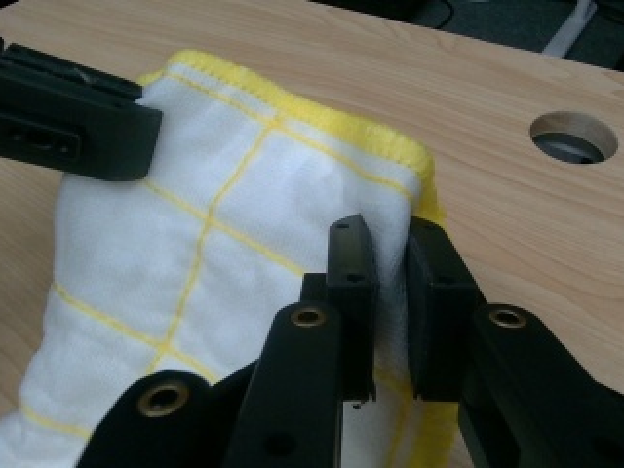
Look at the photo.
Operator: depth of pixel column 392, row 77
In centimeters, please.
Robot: 31
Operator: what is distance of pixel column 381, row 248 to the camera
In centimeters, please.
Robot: 9
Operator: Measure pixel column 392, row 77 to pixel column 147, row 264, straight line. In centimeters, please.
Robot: 25
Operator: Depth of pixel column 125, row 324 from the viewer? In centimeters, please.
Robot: 12
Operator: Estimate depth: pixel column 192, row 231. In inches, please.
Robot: 4
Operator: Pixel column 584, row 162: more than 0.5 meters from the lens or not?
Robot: no
